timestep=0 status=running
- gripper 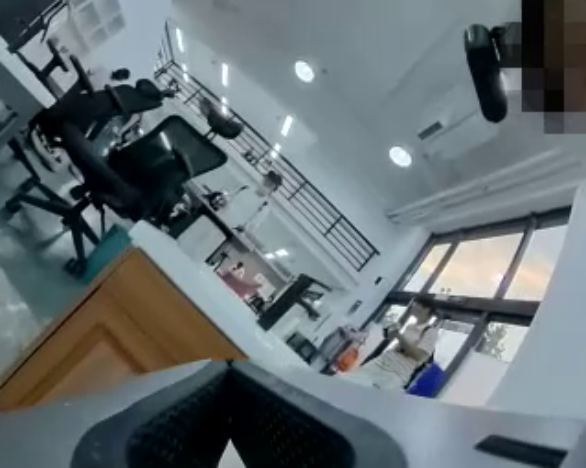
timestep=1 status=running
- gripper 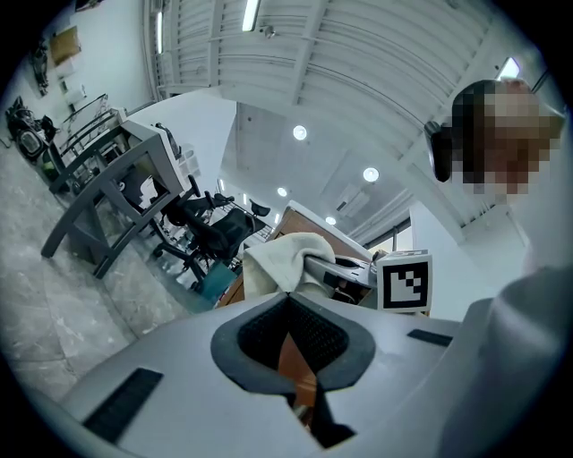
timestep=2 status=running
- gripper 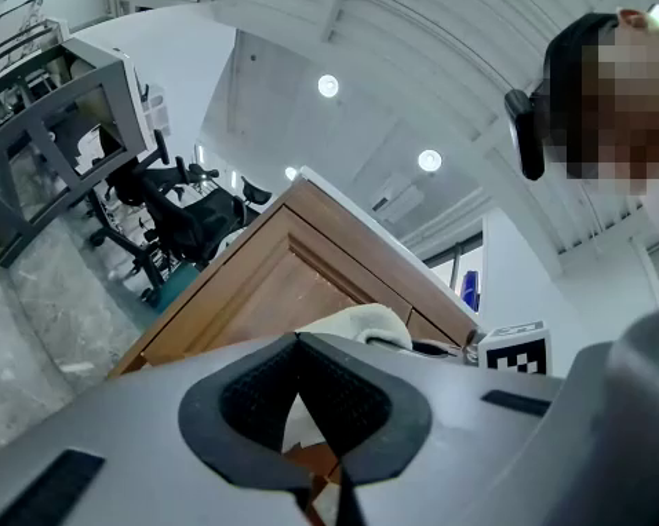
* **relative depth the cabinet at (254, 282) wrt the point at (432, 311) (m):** -0.11
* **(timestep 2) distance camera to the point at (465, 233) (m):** 4.91
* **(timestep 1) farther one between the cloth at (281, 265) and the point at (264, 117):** point at (264, 117)
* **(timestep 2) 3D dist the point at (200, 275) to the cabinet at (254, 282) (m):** 0.07
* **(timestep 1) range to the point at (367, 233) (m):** 5.61
